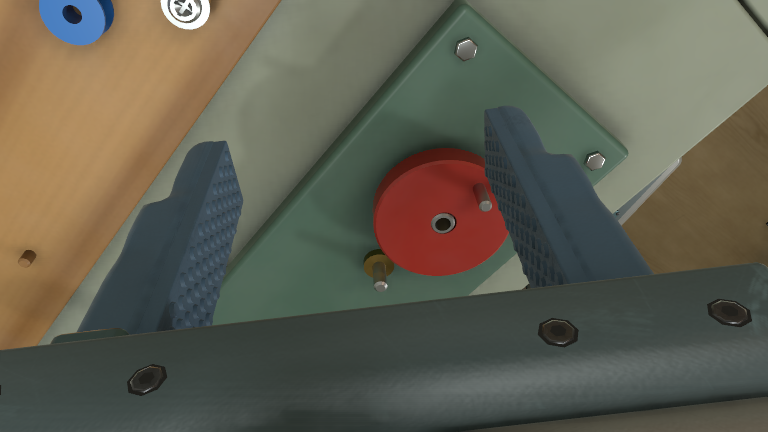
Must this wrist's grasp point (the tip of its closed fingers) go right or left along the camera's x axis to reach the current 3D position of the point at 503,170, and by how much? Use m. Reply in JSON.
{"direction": "right", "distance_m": 0.035}

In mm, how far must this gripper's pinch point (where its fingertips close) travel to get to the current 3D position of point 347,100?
86

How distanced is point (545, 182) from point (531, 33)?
0.129 m

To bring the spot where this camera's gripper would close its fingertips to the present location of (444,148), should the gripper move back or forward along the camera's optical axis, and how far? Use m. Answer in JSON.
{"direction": "forward", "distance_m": 0.072}

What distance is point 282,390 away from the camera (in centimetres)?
6.8

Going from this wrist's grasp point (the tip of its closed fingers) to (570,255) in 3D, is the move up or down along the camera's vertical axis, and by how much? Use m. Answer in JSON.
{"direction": "down", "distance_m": 0.023}

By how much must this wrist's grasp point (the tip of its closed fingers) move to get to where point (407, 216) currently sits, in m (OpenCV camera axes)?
(0.016, 0.017, 0.077)

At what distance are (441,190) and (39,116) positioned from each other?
0.160 metres

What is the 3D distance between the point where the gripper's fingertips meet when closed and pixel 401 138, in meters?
0.078

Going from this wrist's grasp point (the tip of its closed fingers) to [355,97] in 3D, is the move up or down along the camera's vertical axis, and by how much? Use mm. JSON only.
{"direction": "up", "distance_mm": 32}

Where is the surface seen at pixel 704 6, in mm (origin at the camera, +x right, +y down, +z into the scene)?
(125, -82, 229)

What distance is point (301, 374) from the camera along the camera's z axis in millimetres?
70

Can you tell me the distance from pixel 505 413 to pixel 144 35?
7.96 inches

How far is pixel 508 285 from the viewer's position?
30.4 centimetres

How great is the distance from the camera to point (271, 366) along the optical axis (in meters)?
0.072

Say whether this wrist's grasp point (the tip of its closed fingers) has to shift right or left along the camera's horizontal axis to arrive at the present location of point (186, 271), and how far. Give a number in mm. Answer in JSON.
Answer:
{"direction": "left", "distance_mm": 32}

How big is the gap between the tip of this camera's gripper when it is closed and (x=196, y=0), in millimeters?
84

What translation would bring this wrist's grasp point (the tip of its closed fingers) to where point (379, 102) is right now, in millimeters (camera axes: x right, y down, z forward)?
(5, -28, 67)

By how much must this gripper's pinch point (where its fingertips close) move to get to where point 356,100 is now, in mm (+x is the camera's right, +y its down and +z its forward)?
(-5, -31, 80)

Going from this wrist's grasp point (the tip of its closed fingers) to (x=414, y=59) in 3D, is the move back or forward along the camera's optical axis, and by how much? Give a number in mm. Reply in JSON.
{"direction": "forward", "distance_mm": 59}
